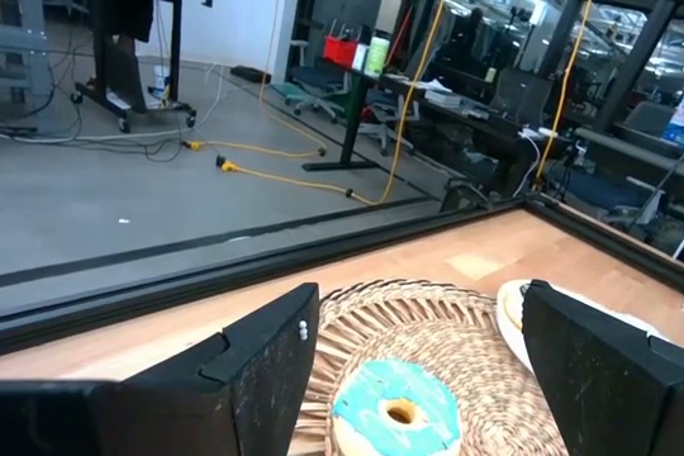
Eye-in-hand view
Give the along-axis distance from the fingertip plane to the cyan donut at (x=397, y=408). around 10.3 cm
wrist view, fingers at the cyan donut at (x=397, y=408), up or down? down
Side offset from my fingertips to the cyan donut at (x=397, y=408)? 0.3 cm left
